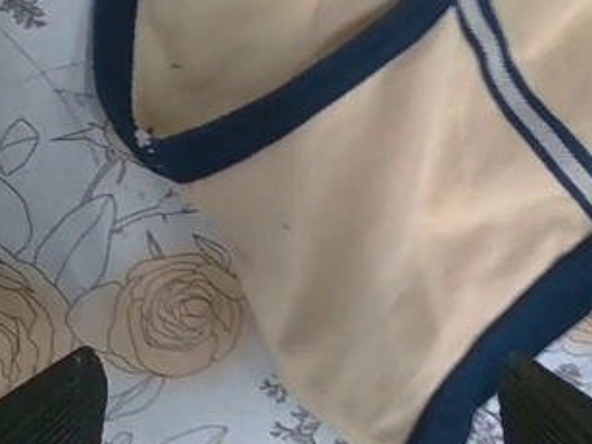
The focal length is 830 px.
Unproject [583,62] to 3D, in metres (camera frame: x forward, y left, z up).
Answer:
(0.172, -0.060, 0.033)

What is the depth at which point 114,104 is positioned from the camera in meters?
0.150

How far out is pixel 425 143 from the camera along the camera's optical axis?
0.545ft

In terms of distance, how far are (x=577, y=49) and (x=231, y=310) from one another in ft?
0.294

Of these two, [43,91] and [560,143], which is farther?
[560,143]

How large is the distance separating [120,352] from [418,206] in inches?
2.61

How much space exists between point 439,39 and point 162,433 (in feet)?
0.315

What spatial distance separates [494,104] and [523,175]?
0.053 ft

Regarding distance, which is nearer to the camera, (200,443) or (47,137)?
(47,137)

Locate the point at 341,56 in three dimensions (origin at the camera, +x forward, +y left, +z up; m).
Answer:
(0.159, -0.009, 0.031)

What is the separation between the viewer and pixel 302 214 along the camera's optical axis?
16.7 cm

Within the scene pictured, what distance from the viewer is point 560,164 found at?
172 mm

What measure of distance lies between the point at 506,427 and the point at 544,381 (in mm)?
19

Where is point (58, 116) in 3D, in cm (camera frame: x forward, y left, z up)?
(14.8, 4.2, 1.8)

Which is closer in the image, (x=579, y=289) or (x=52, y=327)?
(x=52, y=327)

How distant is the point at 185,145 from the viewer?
0.156 meters

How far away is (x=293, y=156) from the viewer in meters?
0.164

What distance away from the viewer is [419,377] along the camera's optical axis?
171 millimetres

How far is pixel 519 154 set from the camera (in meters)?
0.170

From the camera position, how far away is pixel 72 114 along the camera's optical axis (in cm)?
14.9

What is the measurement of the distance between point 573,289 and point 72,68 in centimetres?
11.5
